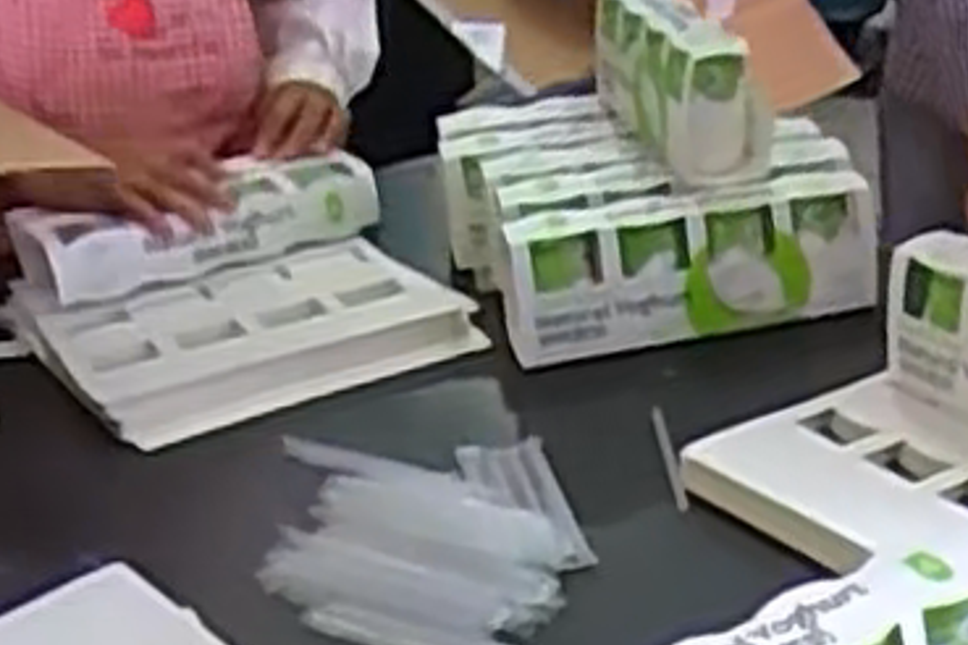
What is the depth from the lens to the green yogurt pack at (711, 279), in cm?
130.1
